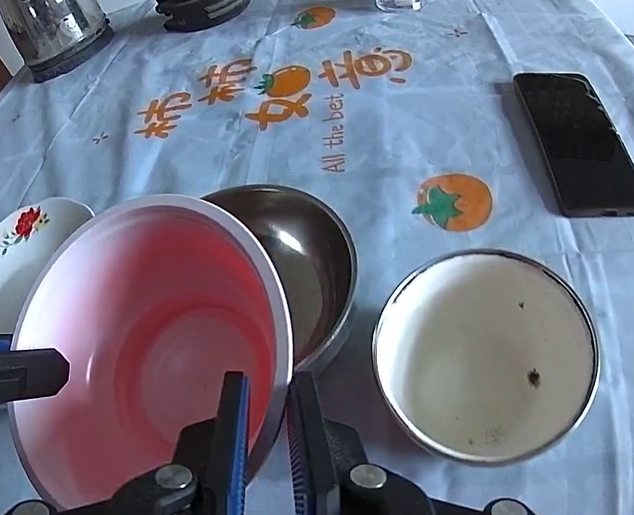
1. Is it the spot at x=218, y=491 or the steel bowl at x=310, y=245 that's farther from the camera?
steel bowl at x=310, y=245
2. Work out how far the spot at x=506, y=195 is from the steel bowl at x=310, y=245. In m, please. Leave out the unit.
0.153
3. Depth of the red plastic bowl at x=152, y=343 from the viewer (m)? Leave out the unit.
0.181
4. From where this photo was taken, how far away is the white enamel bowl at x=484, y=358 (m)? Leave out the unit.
0.240
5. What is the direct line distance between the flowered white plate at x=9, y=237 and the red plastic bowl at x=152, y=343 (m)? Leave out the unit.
0.249
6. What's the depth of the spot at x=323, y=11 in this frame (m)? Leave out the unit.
0.529
